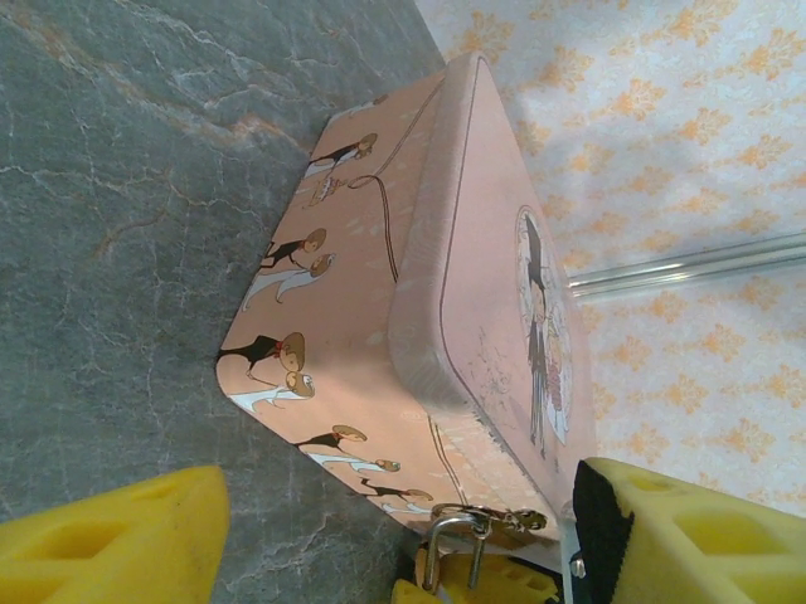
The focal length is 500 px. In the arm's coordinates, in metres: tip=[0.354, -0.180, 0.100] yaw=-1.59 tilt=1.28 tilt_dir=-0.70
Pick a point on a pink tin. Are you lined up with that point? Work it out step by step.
Pink tin: at (404, 340)
Where the gripper would land if it went straight down: (107, 492)
Offset right in the image ≈ 0.016 m
Offset up in the image ≈ 0.034 m
Image right, in the arm's axes = (cos(yaw), sin(yaw)) = (cos(-1.59), sin(-1.59)) = (-0.019, -1.000)
Image up, in the arm's axes = (-sin(yaw), cos(yaw)) = (1.000, -0.019)
Move = offset right × image right + offset up × image up = 0.016 × (-0.019, -1.000) + 0.034 × (1.000, -0.019) = (0.034, -0.017) m
New position = tip + move = (0.354, -0.180) + (0.034, -0.017) = (0.388, -0.197) m
Distance to move = √(0.034² + (-0.017)²) = 0.038 m
Lined up (within 0.02 m)? 0.038 ≥ 0.02, so no
